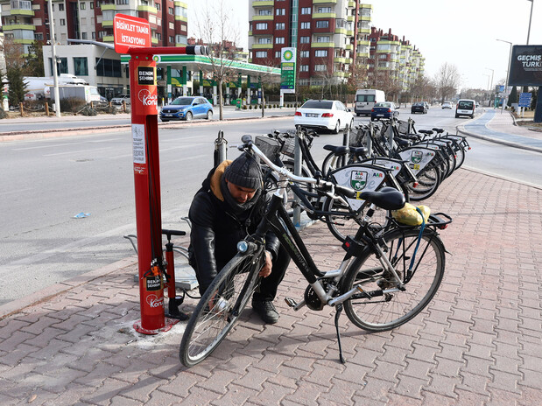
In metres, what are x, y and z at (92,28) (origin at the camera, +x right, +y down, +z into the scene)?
(-26.69, -26.10, 70.02)

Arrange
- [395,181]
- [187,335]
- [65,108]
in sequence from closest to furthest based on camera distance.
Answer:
[187,335]
[395,181]
[65,108]

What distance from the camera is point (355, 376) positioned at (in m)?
2.91

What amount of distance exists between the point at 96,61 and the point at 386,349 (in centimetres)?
6253

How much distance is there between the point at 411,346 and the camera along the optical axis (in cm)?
331

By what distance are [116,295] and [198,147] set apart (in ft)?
38.0

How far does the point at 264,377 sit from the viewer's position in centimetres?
287

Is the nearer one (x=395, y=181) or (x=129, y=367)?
(x=129, y=367)

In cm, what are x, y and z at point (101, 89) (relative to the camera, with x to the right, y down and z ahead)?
(-2217, -1480, 6119)

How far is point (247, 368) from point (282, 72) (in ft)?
169

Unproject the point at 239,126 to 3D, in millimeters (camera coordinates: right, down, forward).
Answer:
(-1779, -4322, 26529)

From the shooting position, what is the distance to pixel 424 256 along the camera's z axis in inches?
143

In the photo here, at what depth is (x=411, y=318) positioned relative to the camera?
12.0ft

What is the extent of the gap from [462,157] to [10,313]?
9973 millimetres

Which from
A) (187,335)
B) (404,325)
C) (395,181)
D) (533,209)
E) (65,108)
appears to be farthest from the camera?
(65,108)

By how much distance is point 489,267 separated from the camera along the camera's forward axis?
4920mm

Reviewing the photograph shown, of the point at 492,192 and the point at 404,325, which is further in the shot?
the point at 492,192

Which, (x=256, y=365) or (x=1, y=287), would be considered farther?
(x=1, y=287)

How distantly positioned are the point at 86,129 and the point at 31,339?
60.2 ft

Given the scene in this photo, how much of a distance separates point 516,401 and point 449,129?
2800 centimetres

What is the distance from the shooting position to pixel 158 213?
3.15m

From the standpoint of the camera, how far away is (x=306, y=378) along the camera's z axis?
2.88m

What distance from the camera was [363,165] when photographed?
5740 mm
